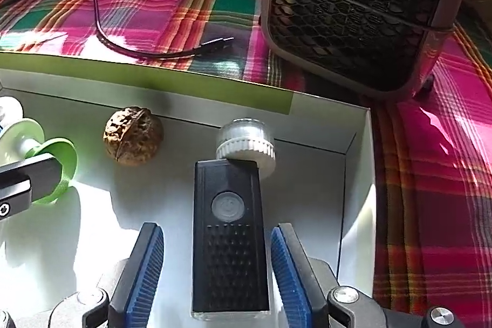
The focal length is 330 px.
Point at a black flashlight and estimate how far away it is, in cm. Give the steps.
Position in the image: (230, 240)
Opposite edges: (193, 237), (264, 235)
Apparent span = √((264 - 193)² + (237 - 235)²) = 71 px
Real span ≈ 2.6 cm
Distance = focal length · real span / apparent span = 330 · 2.6 / 71 = 12.1 cm
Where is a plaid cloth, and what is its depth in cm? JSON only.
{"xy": [486, 165], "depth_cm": 16.4}
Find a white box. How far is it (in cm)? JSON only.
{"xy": [354, 197], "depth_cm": 13.5}
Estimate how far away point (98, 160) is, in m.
0.17
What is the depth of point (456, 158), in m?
0.17
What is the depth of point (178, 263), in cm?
13.3
